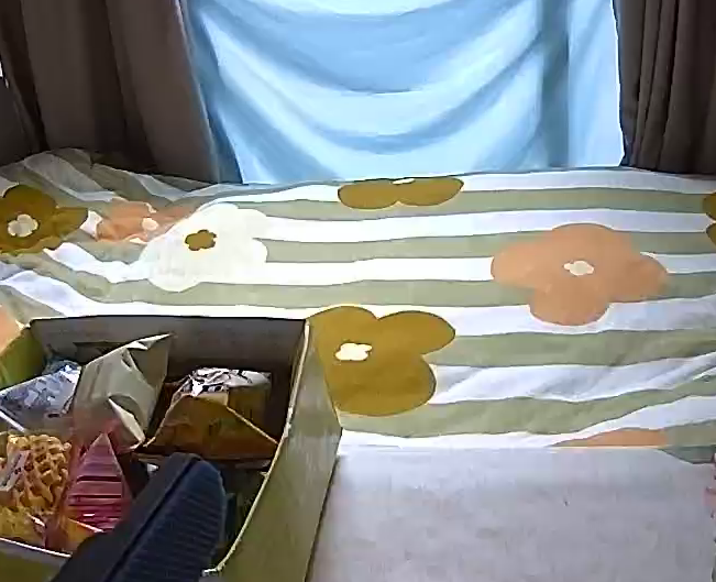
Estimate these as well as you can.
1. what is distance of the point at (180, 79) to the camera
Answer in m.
1.616m
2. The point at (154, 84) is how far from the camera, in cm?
163.0cm
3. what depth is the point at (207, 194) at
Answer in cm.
152.8cm
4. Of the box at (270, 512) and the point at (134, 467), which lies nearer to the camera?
the box at (270, 512)
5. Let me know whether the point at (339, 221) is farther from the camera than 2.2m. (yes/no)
no
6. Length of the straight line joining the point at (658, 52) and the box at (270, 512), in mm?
1309mm
